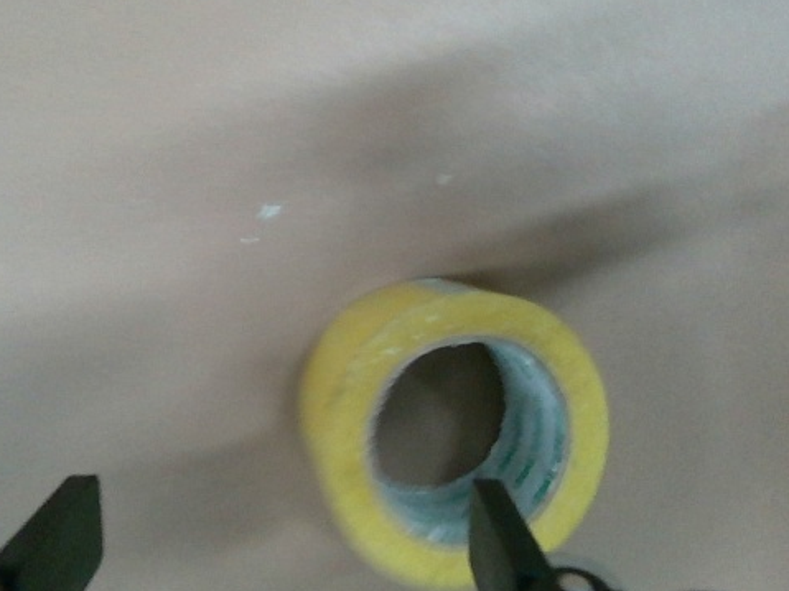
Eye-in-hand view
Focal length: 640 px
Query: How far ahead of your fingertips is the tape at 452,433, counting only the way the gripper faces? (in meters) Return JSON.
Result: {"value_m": 0.112}
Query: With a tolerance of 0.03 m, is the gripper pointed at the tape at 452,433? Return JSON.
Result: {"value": false}
